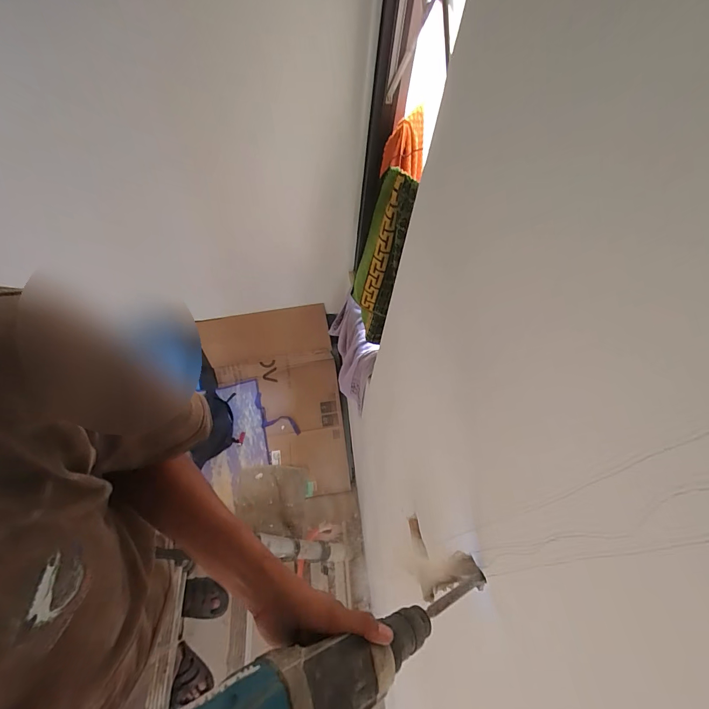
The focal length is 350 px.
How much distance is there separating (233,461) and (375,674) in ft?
6.139

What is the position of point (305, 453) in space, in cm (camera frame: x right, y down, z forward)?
(-29.5, 59.1, 210.3)

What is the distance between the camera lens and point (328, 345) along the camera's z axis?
7.286 feet

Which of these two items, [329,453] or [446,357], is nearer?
[446,357]

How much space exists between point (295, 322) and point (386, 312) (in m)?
1.081

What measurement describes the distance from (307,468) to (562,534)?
1.814 meters

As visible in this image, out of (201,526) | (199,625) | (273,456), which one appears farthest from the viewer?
(273,456)

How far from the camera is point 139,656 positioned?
1.607 feet

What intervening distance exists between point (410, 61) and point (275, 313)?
1.420 m

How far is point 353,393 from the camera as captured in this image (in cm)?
169.9

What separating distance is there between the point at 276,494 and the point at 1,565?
196.8cm

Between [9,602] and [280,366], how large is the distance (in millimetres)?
2117

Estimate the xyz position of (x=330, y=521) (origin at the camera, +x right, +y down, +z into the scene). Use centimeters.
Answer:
(-13.3, 92.7, 195.6)

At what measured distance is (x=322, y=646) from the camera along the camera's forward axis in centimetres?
33.9

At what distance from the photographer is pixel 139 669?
0.495 meters

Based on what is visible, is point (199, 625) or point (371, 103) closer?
point (199, 625)

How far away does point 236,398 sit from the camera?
2.196 metres

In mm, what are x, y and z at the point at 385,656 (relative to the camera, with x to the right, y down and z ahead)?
(30, 297, 346)

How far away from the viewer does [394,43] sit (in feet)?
3.726

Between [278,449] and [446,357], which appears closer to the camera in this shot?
[446,357]

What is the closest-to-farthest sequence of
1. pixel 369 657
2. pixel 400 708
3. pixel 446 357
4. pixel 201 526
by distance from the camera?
1. pixel 369 657
2. pixel 201 526
3. pixel 446 357
4. pixel 400 708

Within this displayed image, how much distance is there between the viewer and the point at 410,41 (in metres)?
1.106

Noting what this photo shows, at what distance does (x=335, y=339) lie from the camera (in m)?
2.172
